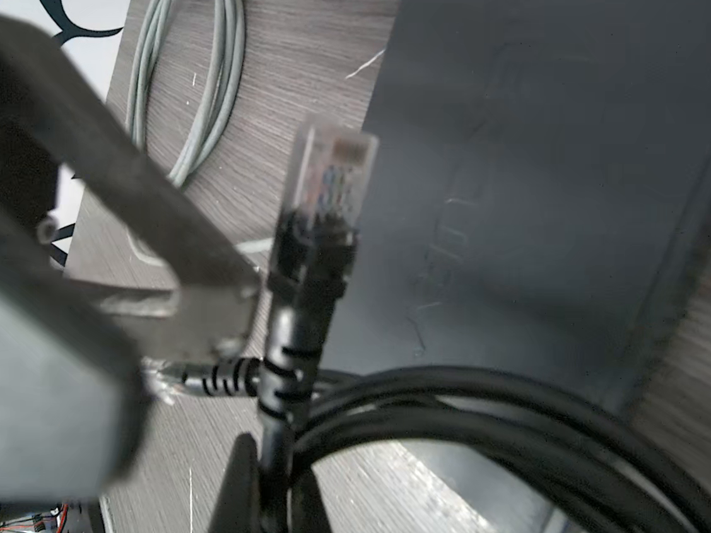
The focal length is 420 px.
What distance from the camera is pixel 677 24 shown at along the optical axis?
0.335ft

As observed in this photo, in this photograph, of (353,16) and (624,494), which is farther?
(353,16)

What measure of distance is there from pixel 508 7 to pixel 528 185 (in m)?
0.051

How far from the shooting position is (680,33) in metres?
0.102

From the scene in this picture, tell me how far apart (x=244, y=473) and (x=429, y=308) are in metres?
0.078

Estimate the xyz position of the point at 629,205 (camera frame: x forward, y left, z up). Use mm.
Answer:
(105, -61, 13)

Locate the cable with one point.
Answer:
[502,437]

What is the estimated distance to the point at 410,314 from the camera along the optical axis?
5.53 inches

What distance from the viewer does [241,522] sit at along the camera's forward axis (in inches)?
2.58

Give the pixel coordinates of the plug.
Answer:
(332, 169)

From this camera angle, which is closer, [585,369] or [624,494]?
[624,494]

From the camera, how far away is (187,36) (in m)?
0.334

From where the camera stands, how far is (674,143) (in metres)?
0.101

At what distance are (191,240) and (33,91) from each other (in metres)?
0.039

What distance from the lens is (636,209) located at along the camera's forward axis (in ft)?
0.341

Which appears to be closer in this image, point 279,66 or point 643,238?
point 643,238

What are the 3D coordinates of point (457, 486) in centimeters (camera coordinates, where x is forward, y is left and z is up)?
(12.5, -2.7, -5.6)

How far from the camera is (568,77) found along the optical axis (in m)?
0.116
